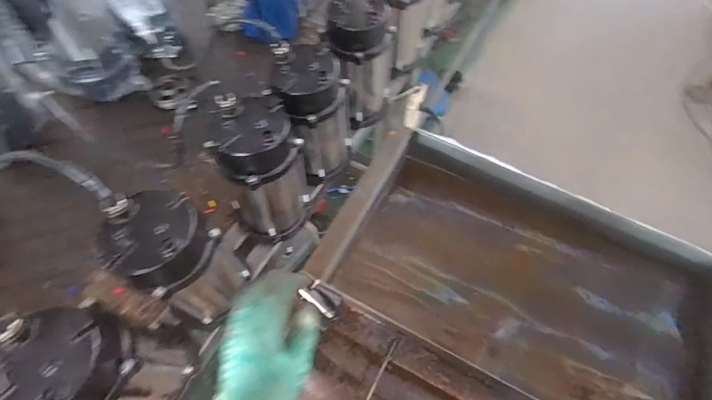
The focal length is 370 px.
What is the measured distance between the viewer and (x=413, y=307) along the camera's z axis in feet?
2.455

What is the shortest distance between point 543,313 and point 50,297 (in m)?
1.004

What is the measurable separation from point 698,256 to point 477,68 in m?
1.438

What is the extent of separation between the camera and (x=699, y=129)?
2057 millimetres

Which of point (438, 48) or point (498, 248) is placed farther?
point (438, 48)

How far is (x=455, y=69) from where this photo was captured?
2.048 metres

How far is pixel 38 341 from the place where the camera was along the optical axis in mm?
380

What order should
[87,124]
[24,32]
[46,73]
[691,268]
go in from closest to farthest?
[24,32], [691,268], [46,73], [87,124]

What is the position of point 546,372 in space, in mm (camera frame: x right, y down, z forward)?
(366, 331, 706)

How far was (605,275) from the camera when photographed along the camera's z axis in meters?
0.831

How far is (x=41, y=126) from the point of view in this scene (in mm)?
834

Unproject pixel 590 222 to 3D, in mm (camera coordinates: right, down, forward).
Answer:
(510, 49, 799)

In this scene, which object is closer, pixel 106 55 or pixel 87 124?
pixel 106 55

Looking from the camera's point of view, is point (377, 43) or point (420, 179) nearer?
point (377, 43)

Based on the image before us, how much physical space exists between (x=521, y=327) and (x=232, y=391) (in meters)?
0.588

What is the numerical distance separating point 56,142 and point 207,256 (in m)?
0.678

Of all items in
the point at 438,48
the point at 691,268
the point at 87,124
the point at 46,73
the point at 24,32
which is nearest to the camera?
the point at 24,32

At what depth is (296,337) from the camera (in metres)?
0.377

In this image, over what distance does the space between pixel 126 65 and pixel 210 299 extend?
2.072ft

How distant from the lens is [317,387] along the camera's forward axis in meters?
0.590

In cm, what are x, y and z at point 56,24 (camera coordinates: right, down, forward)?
(-60.3, -35.3, 74.0)

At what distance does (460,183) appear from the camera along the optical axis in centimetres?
101.8

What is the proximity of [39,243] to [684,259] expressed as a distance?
1.327 meters
